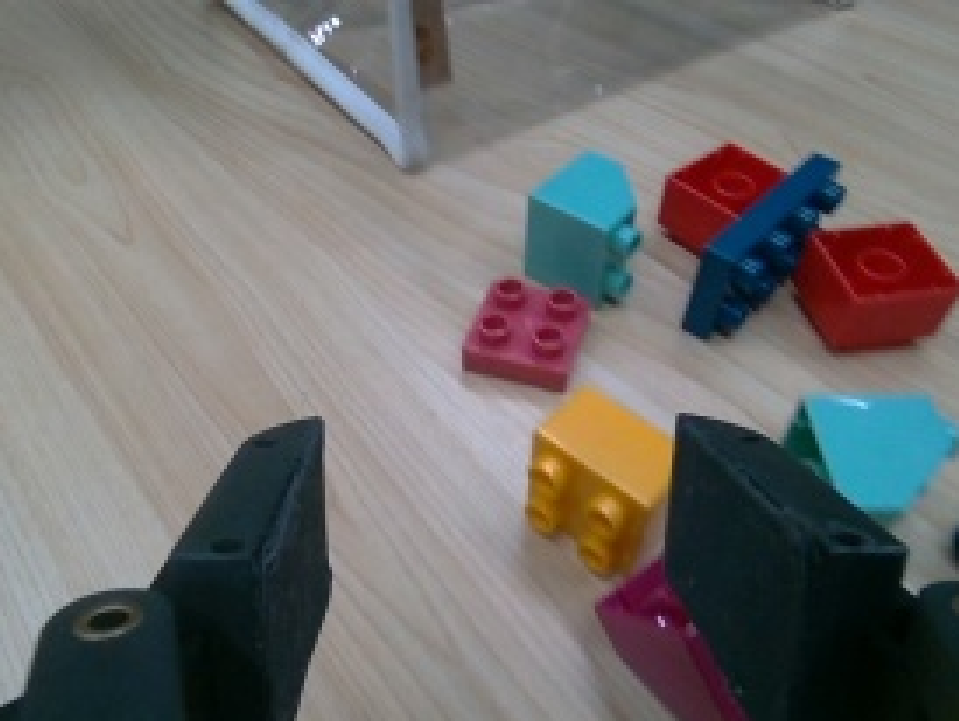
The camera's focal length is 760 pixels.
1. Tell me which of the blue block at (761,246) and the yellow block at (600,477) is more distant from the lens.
The blue block.
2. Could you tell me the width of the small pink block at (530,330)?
0.032 metres.
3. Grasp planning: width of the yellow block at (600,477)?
0.032 metres.
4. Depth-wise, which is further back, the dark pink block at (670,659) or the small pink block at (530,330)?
The small pink block.
